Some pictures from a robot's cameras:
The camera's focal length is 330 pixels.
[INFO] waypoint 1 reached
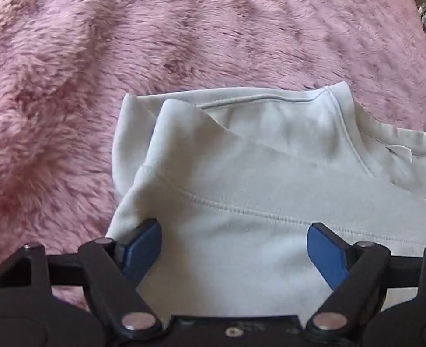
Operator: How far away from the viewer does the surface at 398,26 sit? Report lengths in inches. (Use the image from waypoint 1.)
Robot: Approximately 30.0 inches.
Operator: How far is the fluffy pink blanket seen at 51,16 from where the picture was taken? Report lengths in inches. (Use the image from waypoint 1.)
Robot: Approximately 7.6 inches.
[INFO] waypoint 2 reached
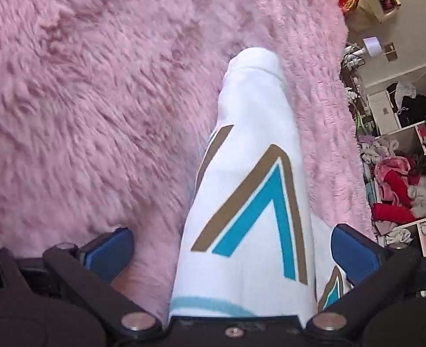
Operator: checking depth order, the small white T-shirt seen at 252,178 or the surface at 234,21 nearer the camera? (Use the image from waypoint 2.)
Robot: The small white T-shirt seen at 252,178.
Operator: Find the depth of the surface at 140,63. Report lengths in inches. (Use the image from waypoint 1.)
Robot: Approximately 7.6 inches.
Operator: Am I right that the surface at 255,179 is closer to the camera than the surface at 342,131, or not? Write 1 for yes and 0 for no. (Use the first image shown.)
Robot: 1
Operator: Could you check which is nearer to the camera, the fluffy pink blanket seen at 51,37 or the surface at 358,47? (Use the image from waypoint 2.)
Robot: The fluffy pink blanket seen at 51,37.
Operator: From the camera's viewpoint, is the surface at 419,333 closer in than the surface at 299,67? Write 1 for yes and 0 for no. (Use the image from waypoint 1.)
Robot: 1
